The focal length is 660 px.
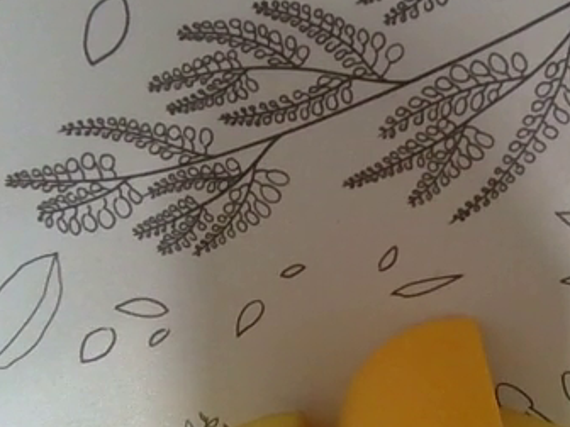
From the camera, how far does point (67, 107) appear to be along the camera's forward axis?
8.5 cm

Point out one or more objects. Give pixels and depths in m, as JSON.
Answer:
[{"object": "small orange-yellow lego", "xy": [411, 410], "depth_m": 0.073}]

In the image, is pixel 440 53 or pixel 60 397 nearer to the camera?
pixel 440 53

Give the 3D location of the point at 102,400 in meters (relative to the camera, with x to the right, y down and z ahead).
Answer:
(-0.025, 0.026, 0.098)

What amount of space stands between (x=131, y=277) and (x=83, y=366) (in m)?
0.016

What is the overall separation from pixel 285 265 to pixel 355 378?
0.019 m

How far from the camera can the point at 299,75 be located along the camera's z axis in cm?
8.0

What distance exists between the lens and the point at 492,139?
0.259ft

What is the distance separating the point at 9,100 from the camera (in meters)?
0.086

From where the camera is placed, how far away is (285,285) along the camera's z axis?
89mm

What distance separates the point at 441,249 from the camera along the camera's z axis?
0.084 meters

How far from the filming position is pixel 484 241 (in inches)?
3.27

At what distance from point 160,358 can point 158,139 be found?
0.100 feet

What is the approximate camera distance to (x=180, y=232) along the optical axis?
0.089m

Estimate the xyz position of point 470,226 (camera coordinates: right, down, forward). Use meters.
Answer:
(0.024, 0.002, 0.083)

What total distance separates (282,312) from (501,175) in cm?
3.4
